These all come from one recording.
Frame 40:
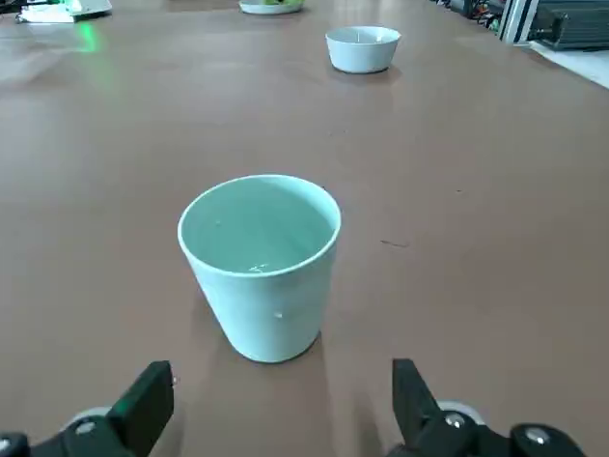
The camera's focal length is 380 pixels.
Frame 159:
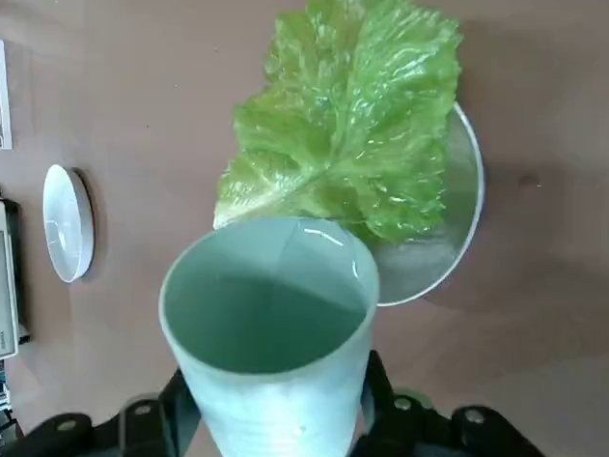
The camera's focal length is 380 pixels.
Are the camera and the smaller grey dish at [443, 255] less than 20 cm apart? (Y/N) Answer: Y
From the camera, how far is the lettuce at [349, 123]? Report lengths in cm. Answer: 18.0 cm
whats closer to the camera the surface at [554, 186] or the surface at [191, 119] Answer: The surface at [554, 186]
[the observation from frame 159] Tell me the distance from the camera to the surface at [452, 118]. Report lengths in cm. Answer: 15.6 cm
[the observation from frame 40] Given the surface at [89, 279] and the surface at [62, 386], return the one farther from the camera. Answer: The surface at [89, 279]
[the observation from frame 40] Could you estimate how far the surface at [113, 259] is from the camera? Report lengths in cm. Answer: 27.7 cm
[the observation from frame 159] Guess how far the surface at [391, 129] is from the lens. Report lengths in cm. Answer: 16.8 cm
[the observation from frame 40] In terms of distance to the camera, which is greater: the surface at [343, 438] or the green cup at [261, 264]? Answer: The green cup at [261, 264]
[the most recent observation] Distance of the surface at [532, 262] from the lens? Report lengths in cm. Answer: 18.2 cm
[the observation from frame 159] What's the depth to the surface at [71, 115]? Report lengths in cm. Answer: 56.0 cm
